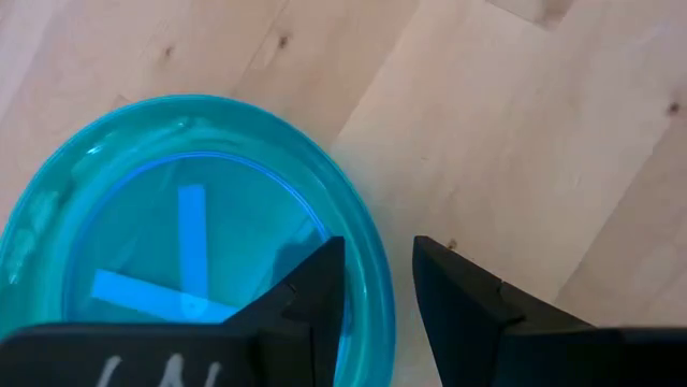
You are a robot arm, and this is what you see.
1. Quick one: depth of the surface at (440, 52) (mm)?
The depth is 127 mm.
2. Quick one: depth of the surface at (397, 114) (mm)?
The depth is 128 mm.
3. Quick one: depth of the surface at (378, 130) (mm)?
The depth is 129 mm.
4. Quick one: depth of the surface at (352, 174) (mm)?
The depth is 130 mm.
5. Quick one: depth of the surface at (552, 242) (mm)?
The depth is 117 mm.
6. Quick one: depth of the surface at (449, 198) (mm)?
The depth is 123 mm.
